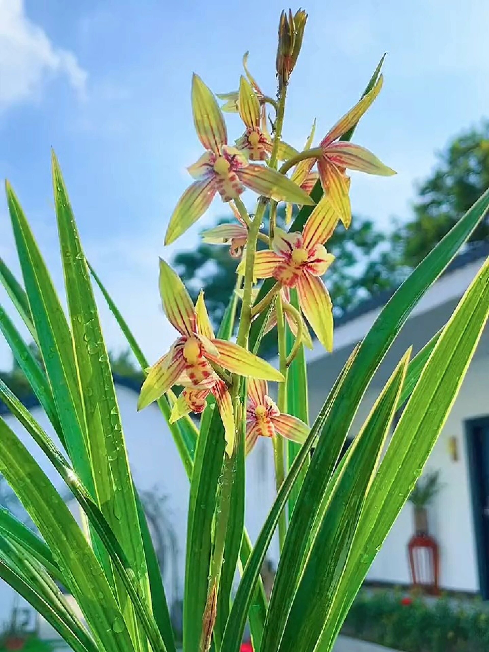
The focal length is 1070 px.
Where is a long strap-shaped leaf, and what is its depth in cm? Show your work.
Location: (98, 397)
Edge pixels: (52, 156), (130, 625)
Size in the image = √((130 - 52)² + (625 - 156)²) = 475 px
Actual size ≈ 16.6 cm
Depth = focal length × actual size / size in the image = 1070 × 16.6 / 475 = 37.4 cm
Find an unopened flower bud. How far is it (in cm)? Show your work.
Location: (289, 43)
Edge pixels: (281, 86), (299, 9)
Size in the image = √((299 - 281)² + (86 - 9)²) = 79 px
Actual size ≈ 2.7 cm
Depth = focal length × actual size / size in the image = 1070 × 2.7 / 79 = 36.6 cm
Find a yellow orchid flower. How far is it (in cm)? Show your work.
Location: (197, 356)
Edge pixels: (160, 261), (231, 450)
Size in the image = √((231 - 160)² + (450 - 261)²) = 202 px
Actual size ≈ 6.3 cm
Depth = focal length × actual size / size in the image = 1070 × 6.3 / 202 = 33.4 cm
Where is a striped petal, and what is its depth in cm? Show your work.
Location: (207, 117)
Edge pixels: (194, 73), (218, 155)
Size in the image = √((218 - 194)² + (155 - 73)²) = 85 px
Actual size ≈ 2.8 cm
Depth = focal length × actual size / size in the image = 1070 × 2.8 / 85 = 35.2 cm
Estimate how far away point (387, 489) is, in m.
0.379
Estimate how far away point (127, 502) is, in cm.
37.4
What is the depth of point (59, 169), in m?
0.415
